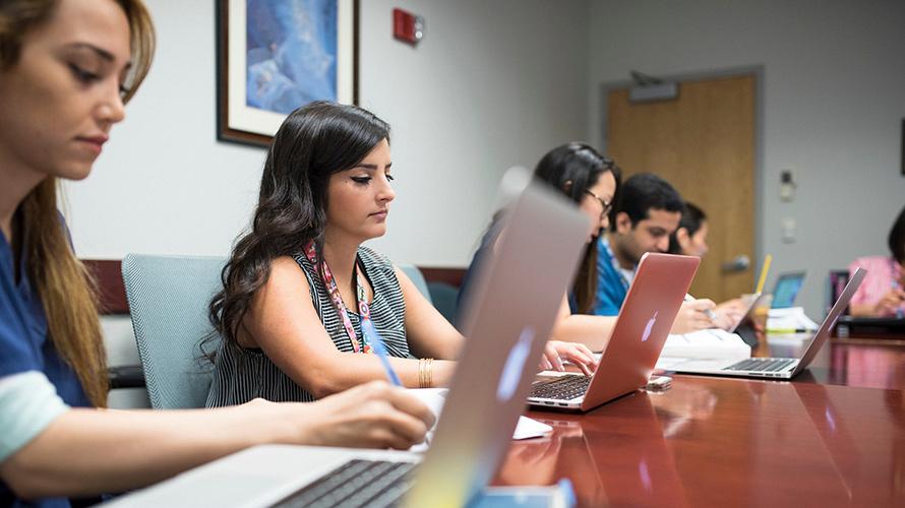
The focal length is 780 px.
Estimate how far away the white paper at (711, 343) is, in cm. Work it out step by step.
Endpoints: (663, 346), (750, 346)
Actual size ≈ 19.1 cm
Size in the image = 750 − 663 = 87 px
Distance from the camera = focal length × actual size ÷ size in the image = 780 × 19.1 ÷ 87 = 171.2 cm
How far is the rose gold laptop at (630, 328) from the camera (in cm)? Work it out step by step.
Endpoints: (696, 258), (562, 411)
Actual size ≈ 29.9 cm
Size in the image = √((696 − 562)² + (411 − 258)²) = 203 px
Distance from the camera = focal length × actual size ÷ size in the image = 780 × 29.9 ÷ 203 = 114.9 cm
